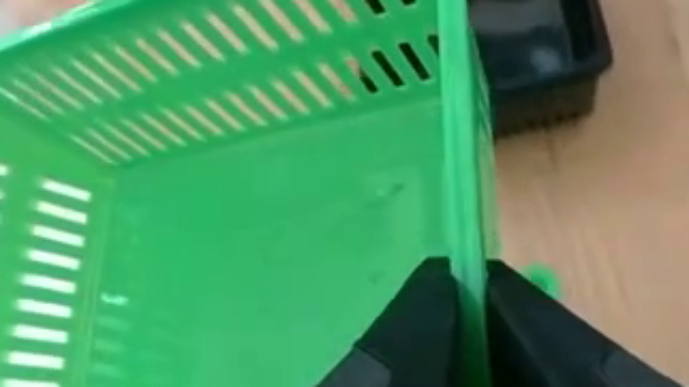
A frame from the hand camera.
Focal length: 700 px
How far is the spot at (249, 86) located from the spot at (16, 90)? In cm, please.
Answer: 6.4
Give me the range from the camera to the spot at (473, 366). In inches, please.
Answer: 3.8
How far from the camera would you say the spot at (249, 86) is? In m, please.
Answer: 0.181
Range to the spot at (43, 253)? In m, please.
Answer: 0.207
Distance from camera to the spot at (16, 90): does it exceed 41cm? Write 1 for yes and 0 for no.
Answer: 0
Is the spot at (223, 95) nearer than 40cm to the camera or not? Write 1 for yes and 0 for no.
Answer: 1
